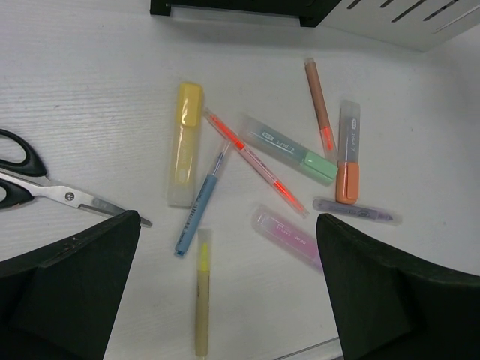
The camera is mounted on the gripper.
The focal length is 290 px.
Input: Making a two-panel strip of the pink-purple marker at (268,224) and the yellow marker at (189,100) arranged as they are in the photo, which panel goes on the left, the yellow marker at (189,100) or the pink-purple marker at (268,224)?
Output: The yellow marker.
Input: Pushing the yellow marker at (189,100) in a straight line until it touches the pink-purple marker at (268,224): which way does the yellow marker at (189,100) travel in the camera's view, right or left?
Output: Right.
